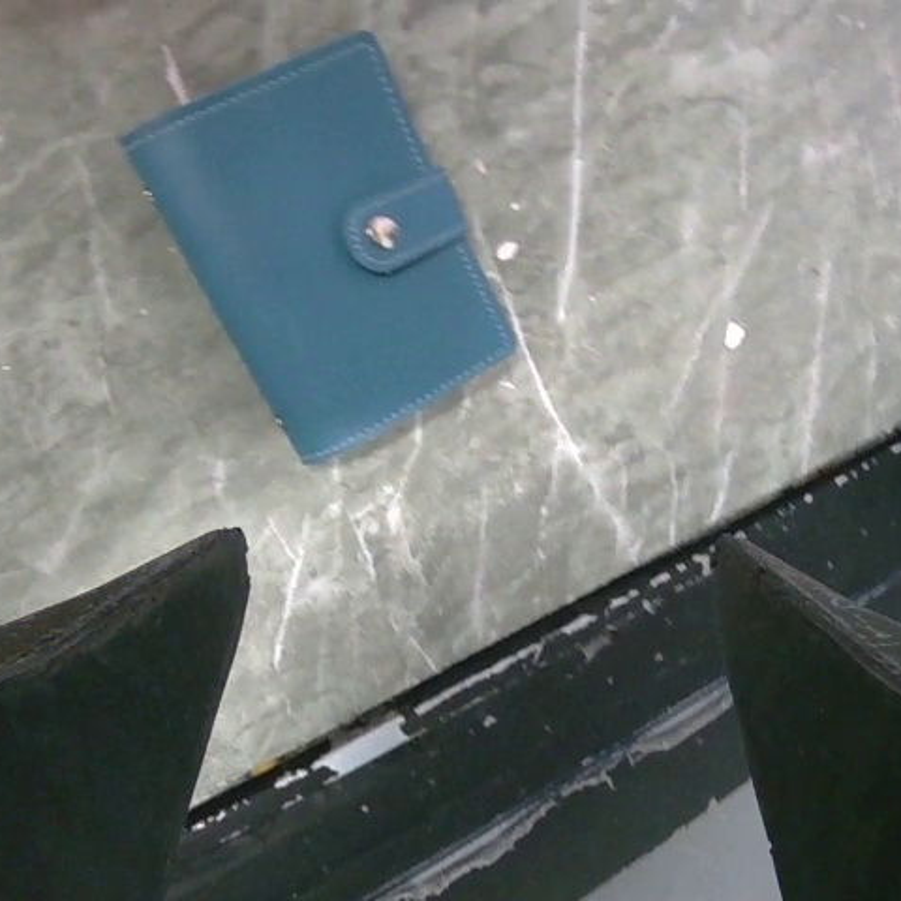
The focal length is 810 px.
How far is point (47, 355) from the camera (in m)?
0.225
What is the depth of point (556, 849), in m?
0.325
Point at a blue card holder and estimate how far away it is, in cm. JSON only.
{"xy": [299, 188], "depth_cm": 22.6}
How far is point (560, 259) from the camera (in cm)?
29.0
